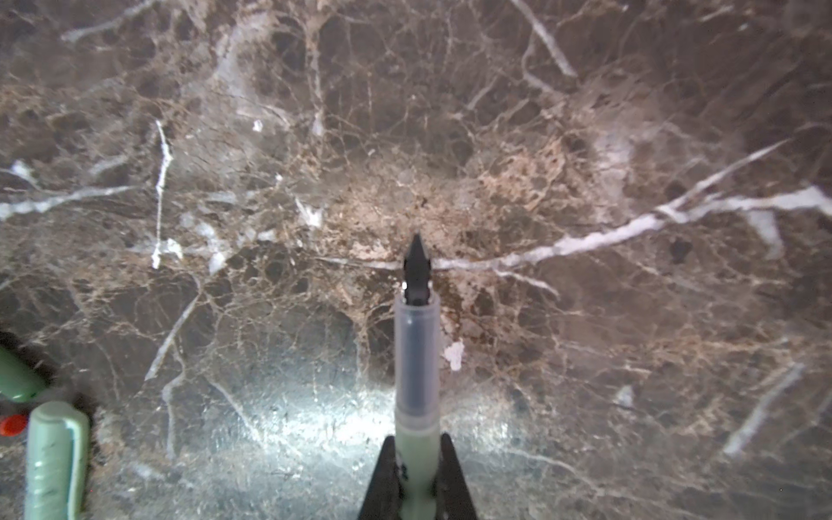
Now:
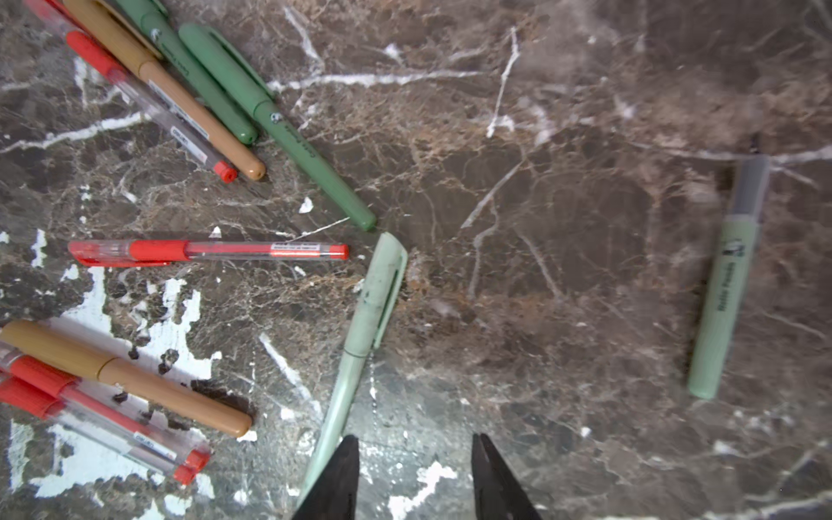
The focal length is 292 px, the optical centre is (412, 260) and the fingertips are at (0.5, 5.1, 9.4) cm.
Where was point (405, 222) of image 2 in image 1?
[83, 379]
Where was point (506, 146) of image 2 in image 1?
[178, 277]
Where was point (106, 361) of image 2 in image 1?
out of view
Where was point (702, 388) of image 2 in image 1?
out of view
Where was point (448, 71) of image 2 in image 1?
[93, 189]
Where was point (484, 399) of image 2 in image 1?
out of view
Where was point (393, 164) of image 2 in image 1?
[54, 312]
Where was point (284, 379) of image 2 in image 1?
out of view
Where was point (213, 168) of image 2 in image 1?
out of view
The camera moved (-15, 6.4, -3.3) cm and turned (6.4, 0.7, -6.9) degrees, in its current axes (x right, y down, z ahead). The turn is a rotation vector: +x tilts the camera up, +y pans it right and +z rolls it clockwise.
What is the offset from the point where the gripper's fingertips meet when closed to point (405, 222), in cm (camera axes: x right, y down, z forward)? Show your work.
In image 1: (83, 379)
Lens distortion: small
Without the rotation = (83, 379) rotated by (-6.4, -0.7, 6.9) degrees = (44, 377)
Shift in x = 44 - 405 = -361 px
Pixels from centre = 44 - 412 = -368 px
Depth = (focal length * move right - pixels from centre * move ahead) / shift = (292 * (-15) - (-368) * (-3.3)) / (-361) = (-4380 - 1214.4) / (-361) = -5594.4 / (-361) = 15.5 cm
Right of the camera = (x - centre x) * depth / focal length = (405 - 412) * 15.5 / 292 = -0.4 cm
Down from the camera = (y - centre y) * depth / focal length = (222 - 260) * 15.5 / 292 = -2.0 cm
From the fingertips = (right, down, depth) - fingertips = (-0.4, -2.0, 15.5) - (0.5, 5.1, 9.4) = (-0.9, -7.1, 6.1) cm
Would the fingertips close on that exact spot? no
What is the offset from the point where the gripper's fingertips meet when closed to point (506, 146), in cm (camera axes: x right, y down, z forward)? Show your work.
In image 1: (178, 277)
Lens distortion: small
Without the rotation = (178, 277) rotated by (-6.4, -0.7, 6.9) degrees = (168, 281)
Shift in x = 168 - 506 = -338 px
Pixels from centre = 168 - 412 = -244 px
Depth = (focal length * move right - pixels from centre * move ahead) / shift = (292 * (-15) - (-244) * (-3.3)) / (-338) = (-4380 - 805.2) / (-338) = -5185.2 / (-338) = 15.3 cm
Right of the camera ≈ 5.0 cm
Down from the camera ≈ -5.6 cm
From the fingertips = (right, down, depth) - fingertips = (5.0, -5.6, 15.3) - (0.5, 5.1, 9.4) = (4.5, -10.7, 5.9) cm
Would the fingertips close on that exact spot? no
